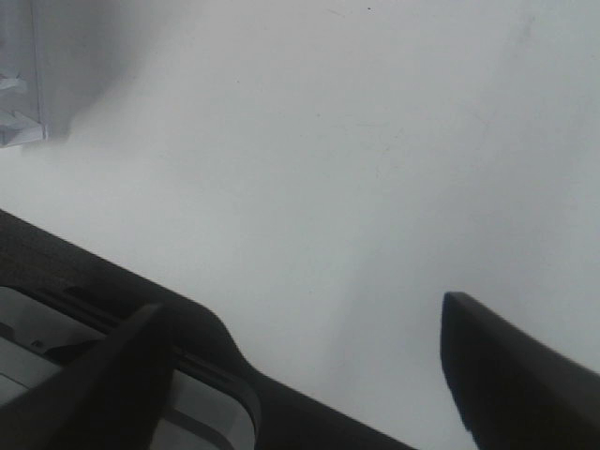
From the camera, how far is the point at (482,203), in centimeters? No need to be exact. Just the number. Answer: 34
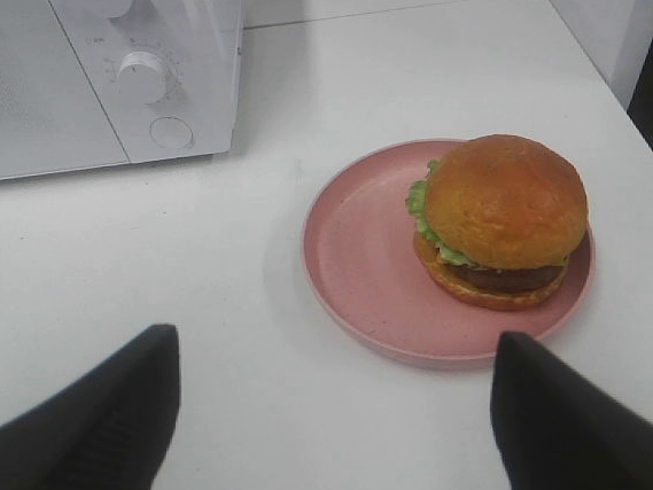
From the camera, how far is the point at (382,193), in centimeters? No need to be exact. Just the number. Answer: 46
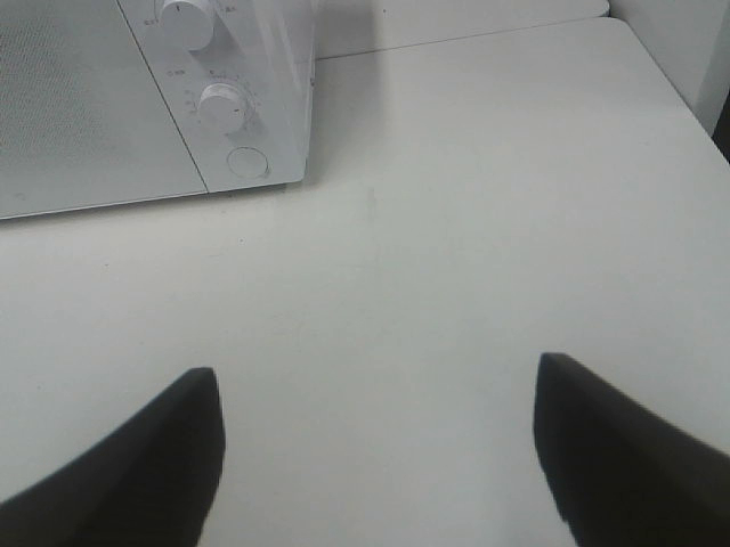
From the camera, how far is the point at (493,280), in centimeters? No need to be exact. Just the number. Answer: 44
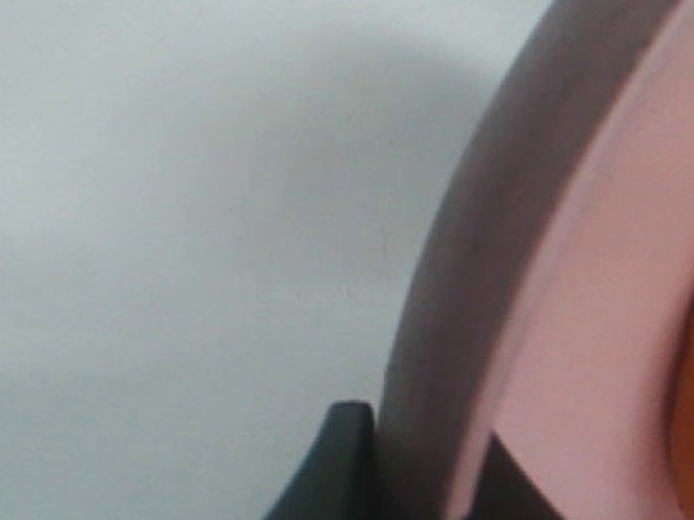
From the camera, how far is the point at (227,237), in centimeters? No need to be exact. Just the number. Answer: 27
